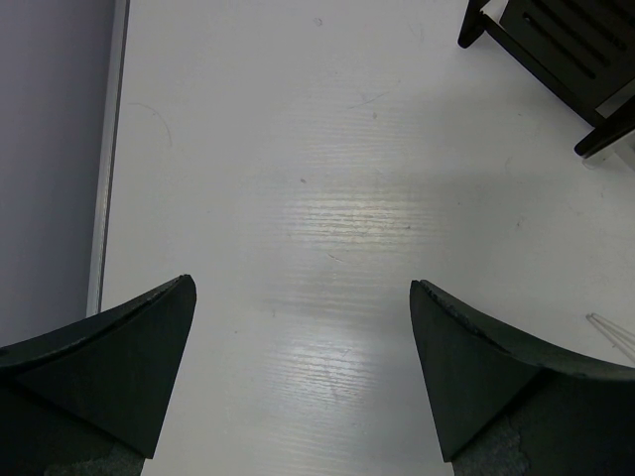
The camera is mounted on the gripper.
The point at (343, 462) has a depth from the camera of 250 millimeters.
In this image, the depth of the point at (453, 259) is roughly 244 millimeters.
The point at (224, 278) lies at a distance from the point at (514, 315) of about 191 millimeters.
